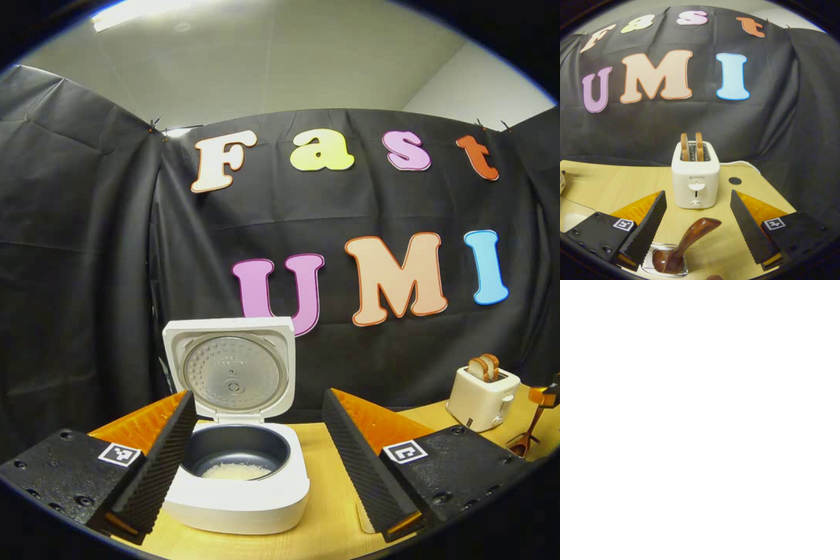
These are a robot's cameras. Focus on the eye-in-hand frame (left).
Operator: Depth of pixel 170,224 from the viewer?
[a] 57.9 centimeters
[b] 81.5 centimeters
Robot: [b] 81.5 centimeters
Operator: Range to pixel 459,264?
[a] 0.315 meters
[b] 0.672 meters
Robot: [b] 0.672 meters
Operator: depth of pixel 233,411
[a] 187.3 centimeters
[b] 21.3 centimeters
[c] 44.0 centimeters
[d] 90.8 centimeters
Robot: [c] 44.0 centimeters
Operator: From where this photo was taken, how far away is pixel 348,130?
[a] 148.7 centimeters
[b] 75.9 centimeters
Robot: [b] 75.9 centimeters
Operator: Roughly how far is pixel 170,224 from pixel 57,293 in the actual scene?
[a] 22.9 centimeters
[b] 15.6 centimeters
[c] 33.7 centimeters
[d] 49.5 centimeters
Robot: [d] 49.5 centimeters
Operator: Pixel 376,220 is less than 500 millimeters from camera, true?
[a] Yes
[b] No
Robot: [b] No
